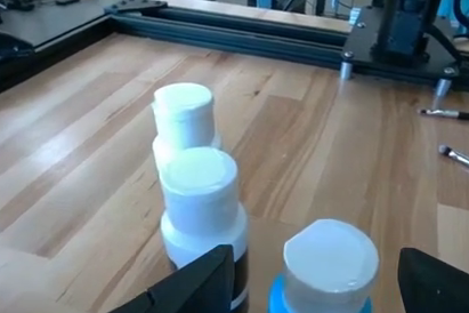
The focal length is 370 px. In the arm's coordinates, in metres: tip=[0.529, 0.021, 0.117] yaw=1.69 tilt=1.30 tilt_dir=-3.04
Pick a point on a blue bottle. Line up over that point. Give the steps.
Blue bottle: pixel (318, 311)
Spot straight below the gripper: (318, 269)
Error right in the picture ≈ 0.001 m
Error up in the picture ≈ -0.012 m
Picture right, in the arm's axes = (cos(yaw), sin(yaw)) = (cos(1.69), sin(1.69)) = (-0.119, 0.993)
Picture up, in the arm's axes = (-sin(yaw), cos(yaw)) = (-0.993, -0.119)
Move = error right × picture right + error up × picture up = 0.001 × (-0.119, 0.993) + (-0.012) × (-0.993, -0.119) = (0.012, 0.002) m
Target = tip + move = (0.529, 0.021) + (0.012, 0.002) = (0.541, 0.023) m
Distance to move = √(0.012² + 0.002²) = 0.012 m
Lined up before the move (within 0.02 m)? 0.012 < 0.02, so yes
